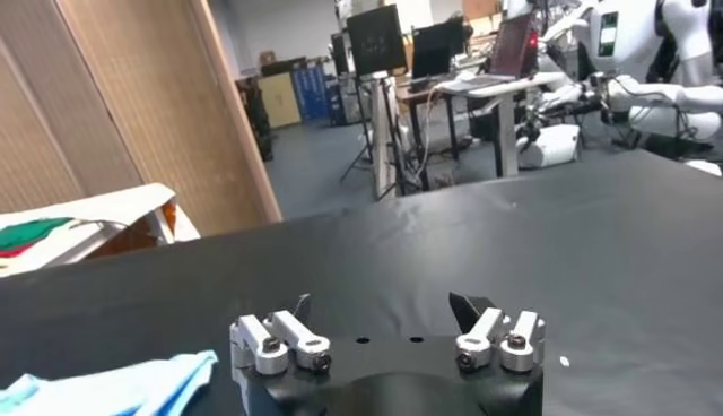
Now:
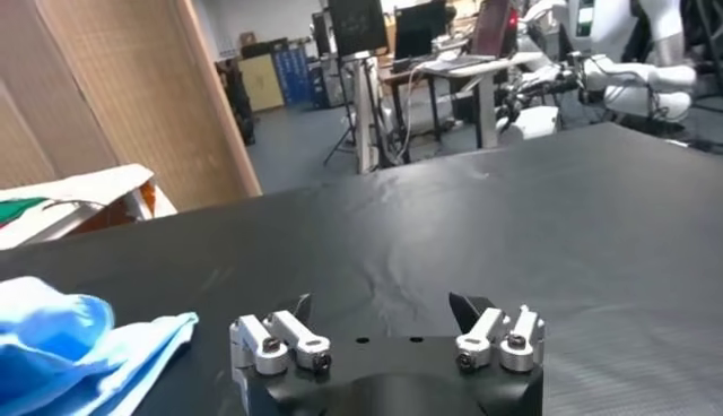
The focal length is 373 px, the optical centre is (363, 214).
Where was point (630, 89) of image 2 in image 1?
[657, 110]
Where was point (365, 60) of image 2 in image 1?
[383, 80]
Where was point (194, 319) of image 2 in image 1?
[213, 358]
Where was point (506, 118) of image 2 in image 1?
[526, 137]
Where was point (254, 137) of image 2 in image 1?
[272, 153]
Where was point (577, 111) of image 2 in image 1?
[599, 130]
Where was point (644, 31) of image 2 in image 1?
[670, 50]
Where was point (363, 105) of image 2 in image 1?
[380, 124]
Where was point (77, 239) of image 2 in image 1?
[100, 261]
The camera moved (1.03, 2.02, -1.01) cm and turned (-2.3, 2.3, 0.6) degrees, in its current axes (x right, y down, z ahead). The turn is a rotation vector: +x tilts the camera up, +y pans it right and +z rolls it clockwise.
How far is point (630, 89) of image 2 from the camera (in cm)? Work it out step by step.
In image 1: (657, 110)
Lens distortion: small
Corrected for the turn = (657, 110) rotated by (2.3, -2.3, -0.6) degrees = (636, 94)
Shift in x = 636 − 630 = 6 px, too small to triangulate
Depth ≈ 152.0 cm
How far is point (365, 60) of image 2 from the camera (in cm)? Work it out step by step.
In image 1: (383, 80)
Lens distortion: small
Corrected for the turn = (383, 80) rotated by (2.3, -2.3, -0.6) degrees = (367, 63)
Shift in y = 63 − 60 = 3 px, too small to triangulate
Depth ≈ 221.5 cm
